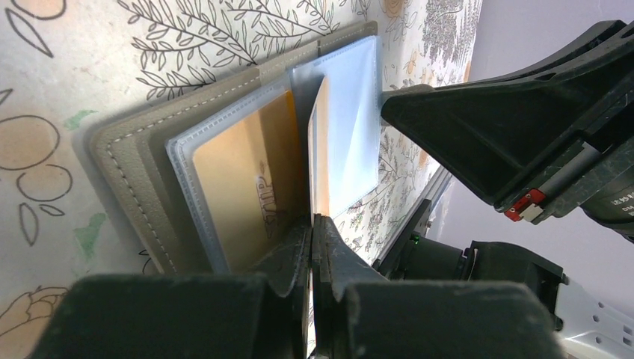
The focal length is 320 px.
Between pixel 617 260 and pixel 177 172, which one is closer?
pixel 177 172

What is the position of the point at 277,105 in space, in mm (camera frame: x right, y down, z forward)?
(-16, -30, 126)

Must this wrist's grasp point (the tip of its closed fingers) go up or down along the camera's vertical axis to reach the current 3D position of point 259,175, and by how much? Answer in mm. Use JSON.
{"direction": "up", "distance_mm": 22}

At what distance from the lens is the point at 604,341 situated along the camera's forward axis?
287 millimetres

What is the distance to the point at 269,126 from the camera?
0.408 feet

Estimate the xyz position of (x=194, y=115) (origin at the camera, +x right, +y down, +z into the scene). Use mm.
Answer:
(-38, -21, 99)

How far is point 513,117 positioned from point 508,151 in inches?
0.70

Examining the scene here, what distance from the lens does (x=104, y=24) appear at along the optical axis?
74 millimetres

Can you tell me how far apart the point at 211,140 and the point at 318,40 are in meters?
0.08

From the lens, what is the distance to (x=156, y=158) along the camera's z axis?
9.1 cm

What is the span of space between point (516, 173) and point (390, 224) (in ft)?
0.58

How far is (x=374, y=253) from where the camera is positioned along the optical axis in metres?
0.31

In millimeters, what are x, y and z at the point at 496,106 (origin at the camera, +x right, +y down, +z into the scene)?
(91, -39, 163)

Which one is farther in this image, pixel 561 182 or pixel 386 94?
pixel 386 94

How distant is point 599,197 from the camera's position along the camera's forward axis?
16.2cm

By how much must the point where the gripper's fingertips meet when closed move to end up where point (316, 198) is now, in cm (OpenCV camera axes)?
(0.1, -1.1, 0.6)

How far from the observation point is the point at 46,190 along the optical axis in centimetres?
7.2

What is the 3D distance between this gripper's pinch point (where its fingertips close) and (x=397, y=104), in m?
0.09

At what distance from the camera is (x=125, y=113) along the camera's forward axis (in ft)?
0.27

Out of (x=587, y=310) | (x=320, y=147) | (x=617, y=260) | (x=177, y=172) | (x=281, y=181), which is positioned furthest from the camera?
(x=617, y=260)

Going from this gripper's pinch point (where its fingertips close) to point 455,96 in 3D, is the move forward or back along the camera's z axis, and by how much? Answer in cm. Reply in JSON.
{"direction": "forward", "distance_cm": 2.0}

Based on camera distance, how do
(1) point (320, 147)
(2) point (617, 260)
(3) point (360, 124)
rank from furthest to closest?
(2) point (617, 260) → (3) point (360, 124) → (1) point (320, 147)

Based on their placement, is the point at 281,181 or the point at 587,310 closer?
the point at 281,181

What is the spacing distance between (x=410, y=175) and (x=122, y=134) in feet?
1.04

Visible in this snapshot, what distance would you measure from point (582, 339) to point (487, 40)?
17.12 inches

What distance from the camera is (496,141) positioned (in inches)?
6.61

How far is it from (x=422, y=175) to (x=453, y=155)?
0.24m
